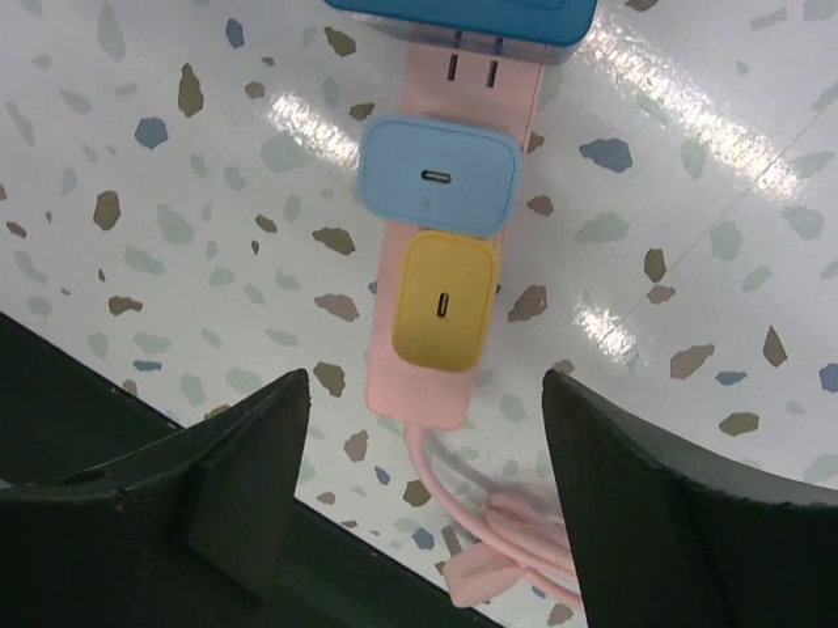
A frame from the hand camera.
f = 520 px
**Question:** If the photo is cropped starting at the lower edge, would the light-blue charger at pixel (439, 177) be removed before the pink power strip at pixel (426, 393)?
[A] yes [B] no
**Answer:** [B]

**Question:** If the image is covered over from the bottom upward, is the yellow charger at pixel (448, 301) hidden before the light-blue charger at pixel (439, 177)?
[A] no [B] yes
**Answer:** [B]

